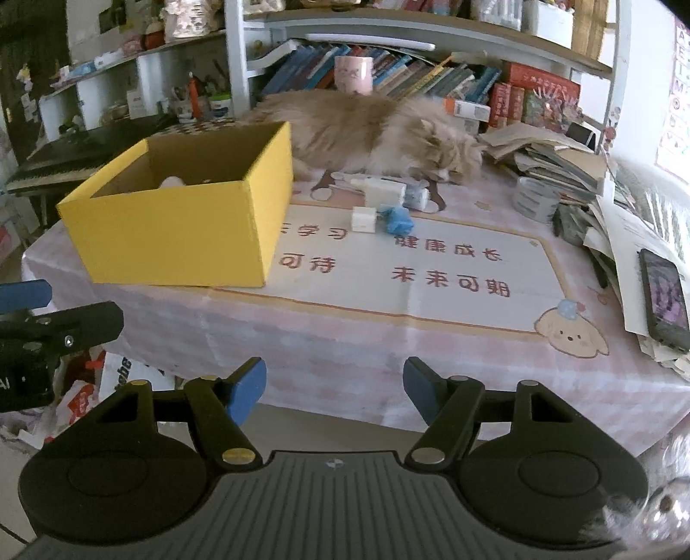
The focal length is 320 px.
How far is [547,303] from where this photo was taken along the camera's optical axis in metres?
0.306

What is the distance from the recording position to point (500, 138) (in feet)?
1.811

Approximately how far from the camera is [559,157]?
45.7 cm

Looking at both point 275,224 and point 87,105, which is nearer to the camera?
point 275,224

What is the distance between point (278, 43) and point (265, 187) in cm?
84.9

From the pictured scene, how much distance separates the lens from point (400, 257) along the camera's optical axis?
0.362m

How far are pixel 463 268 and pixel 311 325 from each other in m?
0.189

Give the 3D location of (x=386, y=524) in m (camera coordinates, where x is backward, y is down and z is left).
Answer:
(-0.040, 0.037, -0.008)

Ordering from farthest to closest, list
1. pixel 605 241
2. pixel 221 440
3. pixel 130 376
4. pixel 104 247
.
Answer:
pixel 130 376, pixel 605 241, pixel 104 247, pixel 221 440

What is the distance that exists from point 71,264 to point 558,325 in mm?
640

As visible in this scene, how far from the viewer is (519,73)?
0.578 m

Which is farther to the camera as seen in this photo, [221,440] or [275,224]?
[275,224]

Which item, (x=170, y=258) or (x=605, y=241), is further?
(x=605, y=241)

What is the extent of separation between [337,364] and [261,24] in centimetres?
89.0

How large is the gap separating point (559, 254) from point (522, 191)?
126 millimetres

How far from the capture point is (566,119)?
55.7 centimetres

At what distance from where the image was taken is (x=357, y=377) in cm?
30.2

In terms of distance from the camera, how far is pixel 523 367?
0.815ft

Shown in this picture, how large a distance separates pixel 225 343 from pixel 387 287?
0.179 meters

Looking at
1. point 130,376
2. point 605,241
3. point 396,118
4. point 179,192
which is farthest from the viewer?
point 130,376

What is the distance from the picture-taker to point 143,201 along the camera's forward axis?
25.1 centimetres

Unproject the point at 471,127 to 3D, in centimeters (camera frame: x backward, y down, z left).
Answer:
(-65.8, -38.1, -33.5)

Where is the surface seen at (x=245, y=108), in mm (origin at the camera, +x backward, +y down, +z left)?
(-733, -464, 228)
